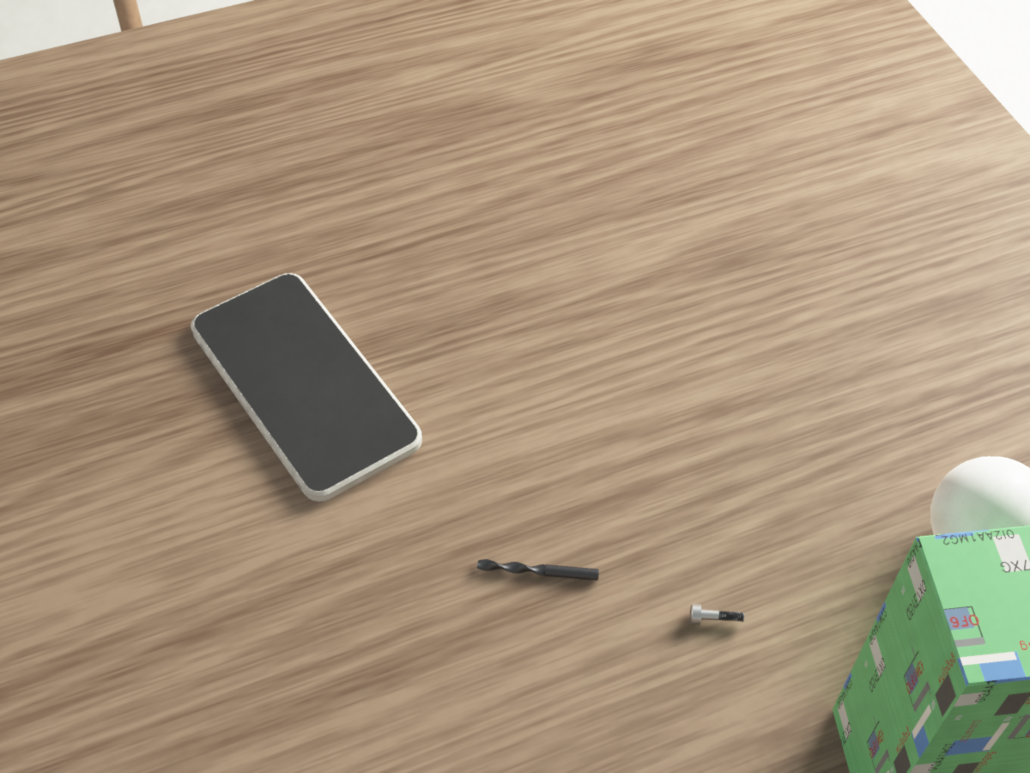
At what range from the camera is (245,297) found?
2.529 ft

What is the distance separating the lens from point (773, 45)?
919 millimetres

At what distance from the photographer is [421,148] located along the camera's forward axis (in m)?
0.856

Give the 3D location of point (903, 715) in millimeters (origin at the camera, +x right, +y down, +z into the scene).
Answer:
(153, 130, 544)

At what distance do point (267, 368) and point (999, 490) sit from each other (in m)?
0.376

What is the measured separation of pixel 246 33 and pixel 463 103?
160 mm

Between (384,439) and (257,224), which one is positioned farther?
(257,224)

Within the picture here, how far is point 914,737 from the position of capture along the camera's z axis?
0.533 metres

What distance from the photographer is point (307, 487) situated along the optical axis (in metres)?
0.697

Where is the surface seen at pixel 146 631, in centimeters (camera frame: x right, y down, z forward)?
(-17.5, 11.6, 65.7)

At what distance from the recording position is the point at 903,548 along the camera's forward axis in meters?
0.690

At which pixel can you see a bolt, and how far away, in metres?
(712, 615), 0.659 metres

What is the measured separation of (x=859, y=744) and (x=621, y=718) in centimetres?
10.7

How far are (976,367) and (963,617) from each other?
0.298 metres

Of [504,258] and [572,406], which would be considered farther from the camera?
[504,258]

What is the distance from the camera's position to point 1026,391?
2.462 ft

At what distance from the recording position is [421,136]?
0.862 metres

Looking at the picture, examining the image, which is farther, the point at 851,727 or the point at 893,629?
the point at 851,727
